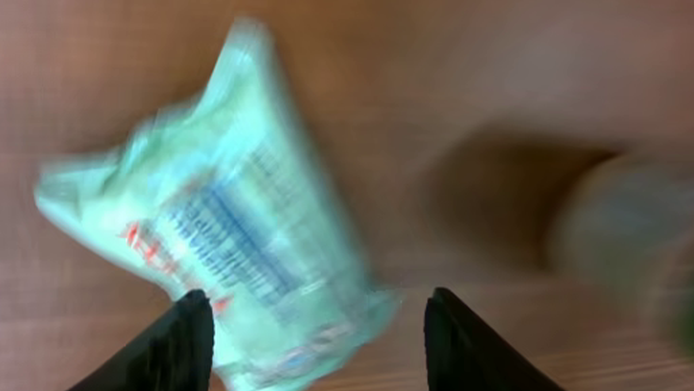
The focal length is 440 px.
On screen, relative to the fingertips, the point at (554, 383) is lower.
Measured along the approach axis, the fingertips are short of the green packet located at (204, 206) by 0.047 metres.
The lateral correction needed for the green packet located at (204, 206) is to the left.
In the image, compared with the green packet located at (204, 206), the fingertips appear lower.
